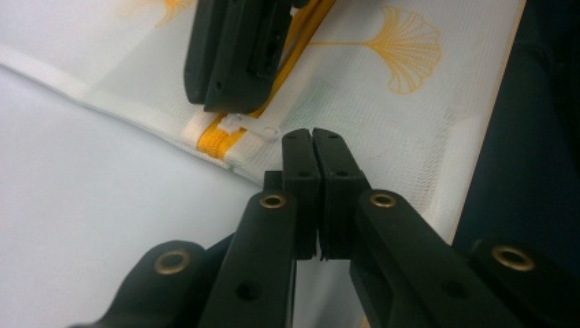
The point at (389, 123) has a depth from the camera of 11.6 centimetres.
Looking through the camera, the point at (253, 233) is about 6.1 centimetres away.
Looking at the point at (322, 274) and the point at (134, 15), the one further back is the point at (134, 15).
